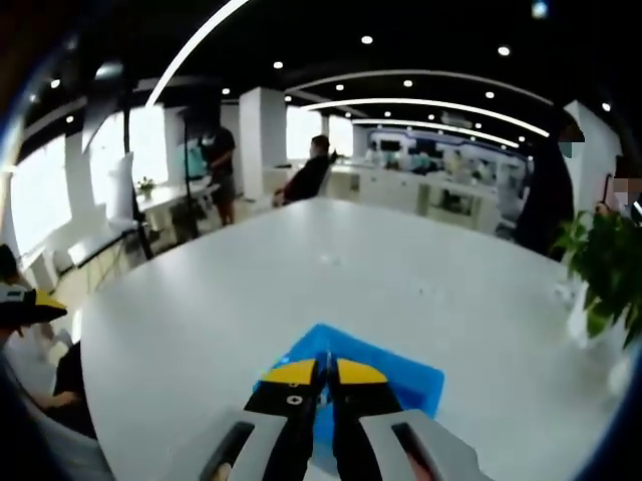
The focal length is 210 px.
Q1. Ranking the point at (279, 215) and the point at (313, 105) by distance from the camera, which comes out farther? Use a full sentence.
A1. Between the point at (313, 105) and the point at (279, 215), the one that lies farther from the camera is the point at (313, 105).

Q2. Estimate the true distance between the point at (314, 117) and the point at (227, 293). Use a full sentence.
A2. As the crow flies, the point at (314, 117) to the point at (227, 293) is 5.57 m.

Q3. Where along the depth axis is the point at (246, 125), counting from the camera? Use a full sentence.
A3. Measured from the camera, the point at (246, 125) is 3.19 m away.

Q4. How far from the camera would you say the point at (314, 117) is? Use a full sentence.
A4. The photo places the point at (314, 117) at a depth of 4.61 m.

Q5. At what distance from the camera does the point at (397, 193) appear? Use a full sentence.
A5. In this image, the depth of the point at (397, 193) is roughly 2.30 m.

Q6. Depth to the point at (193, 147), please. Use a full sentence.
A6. The depth of the point at (193, 147) is 1.29 m.

